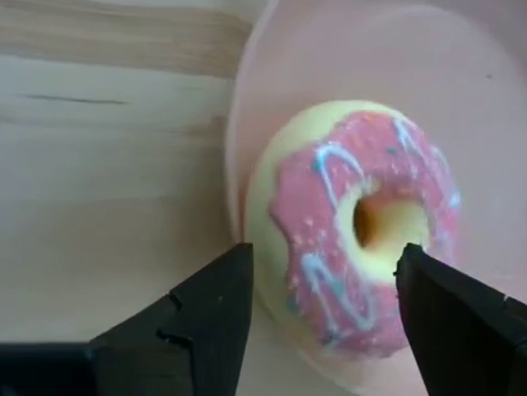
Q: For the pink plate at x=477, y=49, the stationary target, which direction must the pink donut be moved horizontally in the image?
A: right
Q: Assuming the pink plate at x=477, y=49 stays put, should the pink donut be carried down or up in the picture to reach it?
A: up
